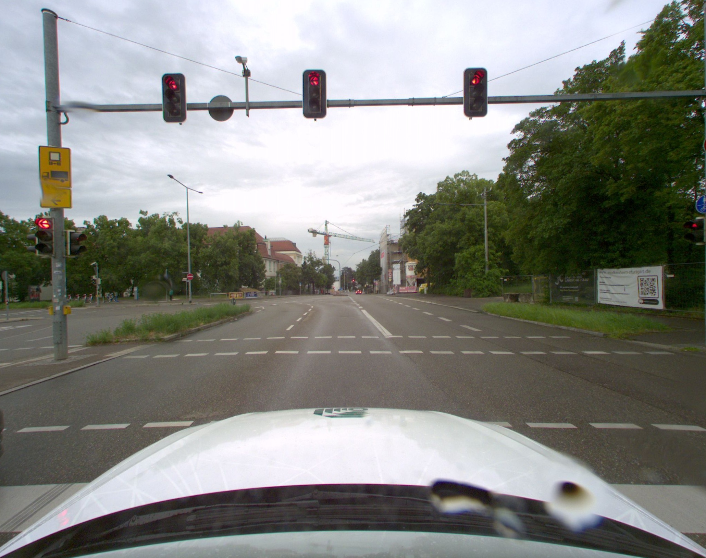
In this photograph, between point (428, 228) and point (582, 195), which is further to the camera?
point (428, 228)

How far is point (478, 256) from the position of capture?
116 feet

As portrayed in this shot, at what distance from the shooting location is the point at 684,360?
6936 mm

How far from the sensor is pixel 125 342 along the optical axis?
9.39m

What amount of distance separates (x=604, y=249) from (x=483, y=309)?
611cm

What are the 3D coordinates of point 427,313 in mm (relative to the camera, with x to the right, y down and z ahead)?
(3893, 1812, 17848)

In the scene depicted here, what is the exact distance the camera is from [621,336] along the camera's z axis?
9.91 meters

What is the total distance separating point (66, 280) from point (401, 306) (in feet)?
174

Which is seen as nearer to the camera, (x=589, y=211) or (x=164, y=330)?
(x=164, y=330)

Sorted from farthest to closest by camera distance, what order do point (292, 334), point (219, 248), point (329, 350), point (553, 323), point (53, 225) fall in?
point (53, 225) → point (219, 248) → point (553, 323) → point (292, 334) → point (329, 350)

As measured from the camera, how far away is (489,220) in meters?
38.0

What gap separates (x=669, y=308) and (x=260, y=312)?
19.1 meters

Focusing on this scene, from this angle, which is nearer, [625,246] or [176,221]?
[625,246]

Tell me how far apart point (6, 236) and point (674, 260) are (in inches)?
2629

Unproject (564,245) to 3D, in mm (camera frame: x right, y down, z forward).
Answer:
(10866, -1700, 17789)

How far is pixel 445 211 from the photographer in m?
44.1

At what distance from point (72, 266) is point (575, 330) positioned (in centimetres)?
6229

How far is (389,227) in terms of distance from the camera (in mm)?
75806

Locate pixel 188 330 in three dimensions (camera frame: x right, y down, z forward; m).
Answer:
(-5.65, 1.75, 11.07)

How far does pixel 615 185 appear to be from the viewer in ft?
44.0

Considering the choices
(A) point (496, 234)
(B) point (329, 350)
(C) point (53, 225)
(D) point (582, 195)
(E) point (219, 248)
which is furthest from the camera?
(C) point (53, 225)

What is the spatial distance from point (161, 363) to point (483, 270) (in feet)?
112

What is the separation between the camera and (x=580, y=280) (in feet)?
61.2
